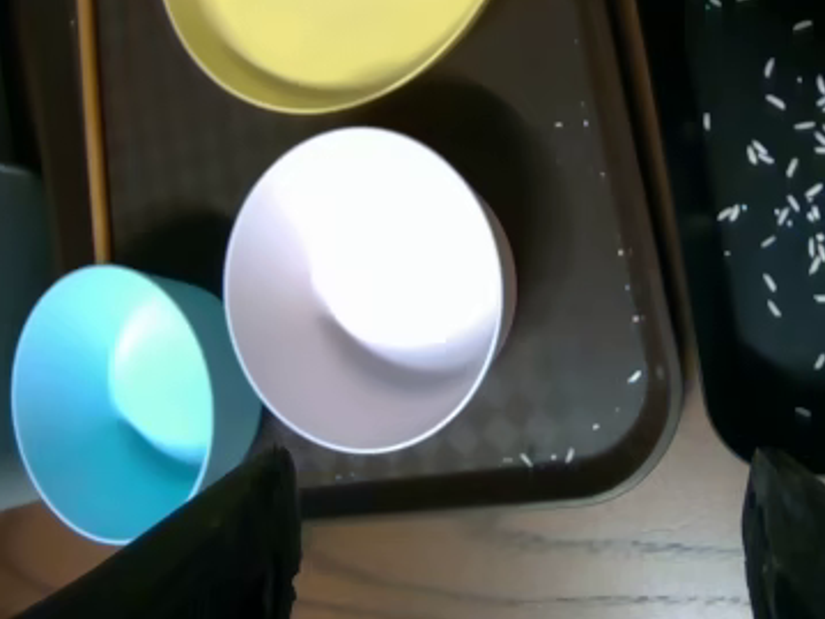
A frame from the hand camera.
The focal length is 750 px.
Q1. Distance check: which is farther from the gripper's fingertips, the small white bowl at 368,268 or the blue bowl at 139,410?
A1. the blue bowl

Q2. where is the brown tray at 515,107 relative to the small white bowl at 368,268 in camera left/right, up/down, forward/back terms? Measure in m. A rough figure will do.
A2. right: 0.06 m / up: 0.07 m / back: 0.02 m

